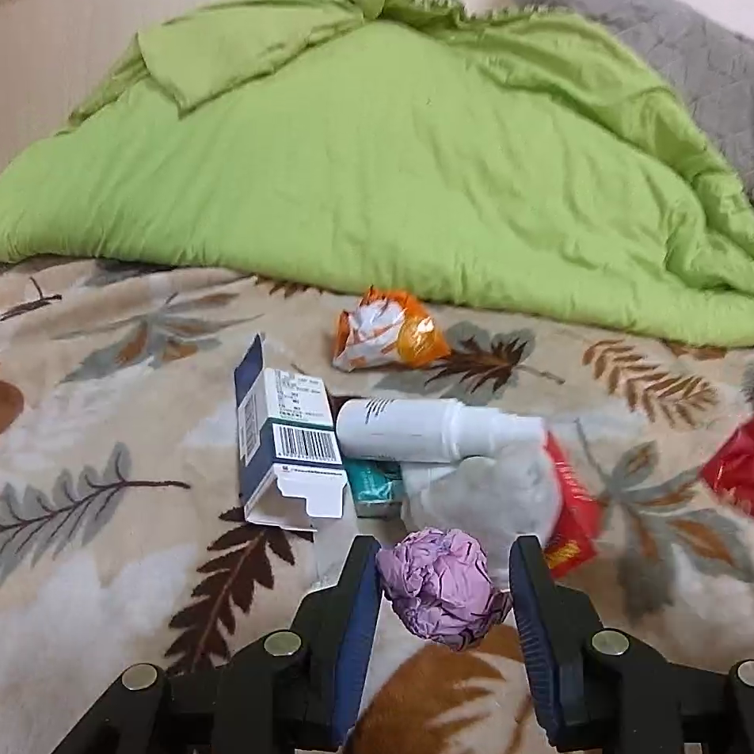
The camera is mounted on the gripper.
Operator: I want the one farther from the camera, the orange-white wrapper @ column 389, row 329 or the grey pillow @ column 696, row 80.
Robot: The grey pillow.
Operator: Which is closer: the crumpled purple paper ball @ column 440, row 588, the green duvet @ column 419, row 159?
Robot: The crumpled purple paper ball.
Operator: Can you estimate how long the white bottle @ column 419, row 430 is, in mm?
Robot: 99 millimeters.
Operator: For a two-finger grasp, how wide is the crumpled purple paper ball @ column 440, row 588, in mm?
Robot: 24 millimeters.
Operator: Which one's nearer, the teal packet @ column 375, row 493 or the grey-white wad @ column 490, row 488?
Robot: The grey-white wad.
Operator: How far is the white bottle @ column 419, row 430 from where the picture was taken, in mm?
Robot: 218 millimeters.
